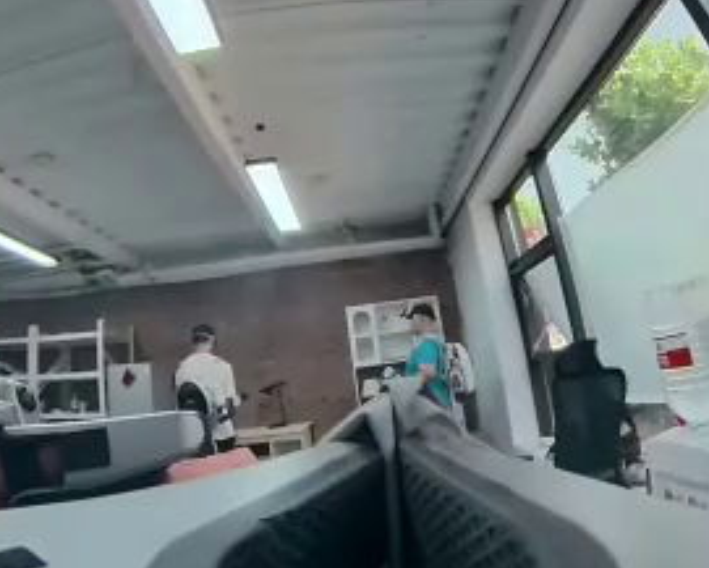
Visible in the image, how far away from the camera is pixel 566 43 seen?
169.1 centimetres

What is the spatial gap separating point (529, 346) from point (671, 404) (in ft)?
8.655

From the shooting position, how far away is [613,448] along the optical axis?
5.101 feet

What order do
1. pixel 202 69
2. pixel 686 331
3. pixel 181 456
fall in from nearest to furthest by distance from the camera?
pixel 181 456 → pixel 686 331 → pixel 202 69

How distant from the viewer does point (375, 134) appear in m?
3.042

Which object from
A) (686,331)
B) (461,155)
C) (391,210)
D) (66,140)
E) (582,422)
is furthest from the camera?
(391,210)

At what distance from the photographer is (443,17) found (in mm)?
1895

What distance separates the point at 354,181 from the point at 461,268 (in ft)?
5.386

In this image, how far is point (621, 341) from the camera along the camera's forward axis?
2.240 meters

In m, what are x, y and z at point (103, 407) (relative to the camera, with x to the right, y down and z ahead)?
(-2.859, 1.426, 4.107)

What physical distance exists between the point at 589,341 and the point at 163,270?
4.776m

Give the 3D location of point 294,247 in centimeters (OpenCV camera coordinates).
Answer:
(-75.9, -45.2, 493.1)

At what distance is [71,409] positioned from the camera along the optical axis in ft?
14.148

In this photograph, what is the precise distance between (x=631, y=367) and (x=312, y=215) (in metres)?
3.479

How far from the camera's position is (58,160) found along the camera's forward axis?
9.087 ft

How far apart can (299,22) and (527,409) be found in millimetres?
3681

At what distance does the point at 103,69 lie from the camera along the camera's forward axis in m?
1.970

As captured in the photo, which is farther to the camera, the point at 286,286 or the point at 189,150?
the point at 286,286

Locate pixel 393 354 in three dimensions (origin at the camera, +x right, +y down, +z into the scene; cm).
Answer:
(45.3, 83.5, 460.8)

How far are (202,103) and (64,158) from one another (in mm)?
1515

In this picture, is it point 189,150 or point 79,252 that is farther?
point 79,252

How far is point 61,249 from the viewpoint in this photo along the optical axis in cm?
429.4

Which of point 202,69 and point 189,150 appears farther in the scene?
point 189,150
